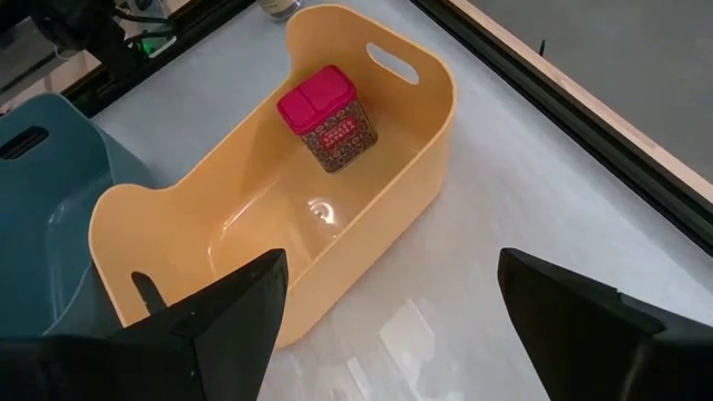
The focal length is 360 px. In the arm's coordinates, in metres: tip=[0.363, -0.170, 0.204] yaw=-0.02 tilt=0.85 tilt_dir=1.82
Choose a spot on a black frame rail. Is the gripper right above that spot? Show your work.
Black frame rail: at (660, 187)
Spot straight below the gripper: (450, 333)
Gap right in the image ≈ 0.171 m
Gap up in the image ≈ 0.100 m
Image right, in the arm's axes = (cos(yaw), sin(yaw)) = (cos(-0.02), sin(-0.02)) = (1.000, -0.020)
Image up, in the arm's axes = (-sin(yaw), cos(yaw)) = (0.020, 1.000)
Move = gap right · image right + gap up · image up = 0.171 · (1.000, -0.020) + 0.100 · (0.020, 1.000) = (0.173, 0.097) m
Target = tip + move = (0.363, -0.170) + (0.173, 0.097) = (0.536, -0.073) m
Length of the move = √(0.173² + 0.097²) = 0.198 m
Lined up (within 0.02 m)? 0.198 ≥ 0.02, so no
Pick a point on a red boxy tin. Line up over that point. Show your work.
Red boxy tin: at (320, 109)
Spot straight below the gripper: (450, 333)
Gap right in the image ≈ -0.083 m
Gap up in the image ≈ 0.172 m
Image right, in the arm's axes = (cos(yaw), sin(yaw)) = (cos(-0.02), sin(-0.02)) = (1.000, -0.020)
Image up, in the arm's axes = (-sin(yaw), cos(yaw)) = (0.020, 1.000)
Move = gap right · image right + gap up · image up = -0.083 · (1.000, -0.020) + 0.172 · (0.020, 1.000) = (-0.080, 0.174) m
Target = tip + move = (0.363, -0.170) + (-0.080, 0.174) = (0.283, 0.004) m
Length of the move = √((-0.080)² + 0.174²) = 0.192 m
Lined up before the move (within 0.02 m)? 0.192 ≥ 0.02, so no
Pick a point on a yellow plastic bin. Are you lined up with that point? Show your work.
Yellow plastic bin: at (259, 201)
Spot straight below the gripper: (450, 333)
Gap right in the image ≈ -0.188 m
Gap up in the image ≈ 0.138 m
Image right, in the arm's axes = (cos(yaw), sin(yaw)) = (cos(-0.02), sin(-0.02)) = (1.000, -0.020)
Image up, in the arm's axes = (-sin(yaw), cos(yaw)) = (0.020, 1.000)
Move = gap right · image right + gap up · image up = -0.188 · (1.000, -0.020) + 0.138 · (0.020, 1.000) = (-0.185, 0.142) m
Target = tip + move = (0.363, -0.170) + (-0.185, 0.142) = (0.178, -0.028) m
Length of the move = √((-0.185)² + 0.142²) = 0.233 m
Lined up (within 0.02 m)? 0.233 ≥ 0.02, so no
